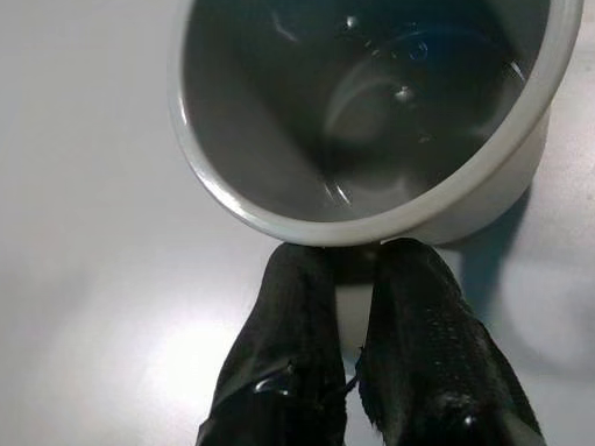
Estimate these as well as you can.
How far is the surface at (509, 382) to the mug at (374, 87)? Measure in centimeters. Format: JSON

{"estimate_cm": 11.0}

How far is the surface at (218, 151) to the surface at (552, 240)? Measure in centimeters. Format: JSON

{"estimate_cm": 9.9}

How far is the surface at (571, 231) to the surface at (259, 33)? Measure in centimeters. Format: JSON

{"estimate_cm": 10.4}

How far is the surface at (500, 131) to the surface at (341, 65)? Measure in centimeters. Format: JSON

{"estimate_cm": 8.5}

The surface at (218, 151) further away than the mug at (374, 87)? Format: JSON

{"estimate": false}

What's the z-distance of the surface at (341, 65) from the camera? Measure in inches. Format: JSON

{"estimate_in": 5.8}

